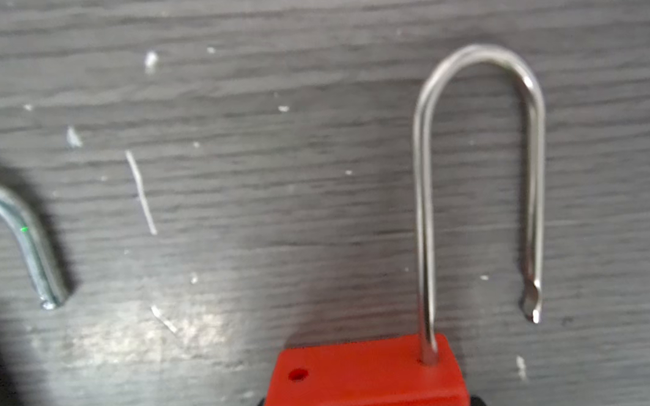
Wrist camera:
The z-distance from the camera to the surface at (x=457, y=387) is 3.1 inches.
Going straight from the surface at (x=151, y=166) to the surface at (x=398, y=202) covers 2.0 inches.
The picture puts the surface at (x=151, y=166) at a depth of 3.5 inches.
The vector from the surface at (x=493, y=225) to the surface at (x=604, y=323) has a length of 1.5 inches.
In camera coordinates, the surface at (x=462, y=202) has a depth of 3.4 inches.
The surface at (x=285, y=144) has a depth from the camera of 3.4 inches.
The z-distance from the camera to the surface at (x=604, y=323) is 3.6 inches.
